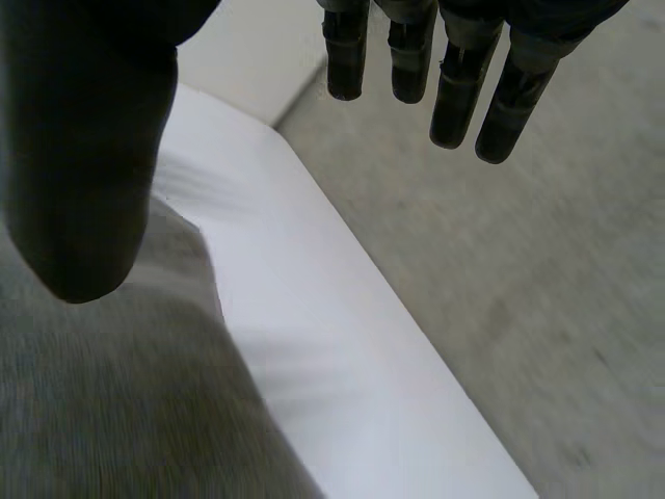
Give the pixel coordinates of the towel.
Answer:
(114, 416)

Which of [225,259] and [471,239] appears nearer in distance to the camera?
[225,259]

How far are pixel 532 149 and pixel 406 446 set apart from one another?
432 mm

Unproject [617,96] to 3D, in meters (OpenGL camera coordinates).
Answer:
(0.371, 0.192, -0.520)

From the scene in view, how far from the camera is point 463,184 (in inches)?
24.71

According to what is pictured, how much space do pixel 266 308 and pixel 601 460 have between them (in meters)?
0.433

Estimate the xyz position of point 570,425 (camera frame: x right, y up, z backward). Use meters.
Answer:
(0.298, -0.221, -0.499)

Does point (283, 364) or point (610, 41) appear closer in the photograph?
point (283, 364)

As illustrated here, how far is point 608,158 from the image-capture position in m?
0.516

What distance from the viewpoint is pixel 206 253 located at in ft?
1.268

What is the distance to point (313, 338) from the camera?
1.361 feet

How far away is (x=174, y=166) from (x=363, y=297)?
296mm

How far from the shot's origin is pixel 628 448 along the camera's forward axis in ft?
1.518

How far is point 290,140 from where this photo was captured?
0.873 m

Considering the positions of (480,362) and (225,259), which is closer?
(225,259)

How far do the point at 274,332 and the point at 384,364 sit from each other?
0.163 metres

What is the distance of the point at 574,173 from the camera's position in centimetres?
53.7

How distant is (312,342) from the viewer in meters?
0.409
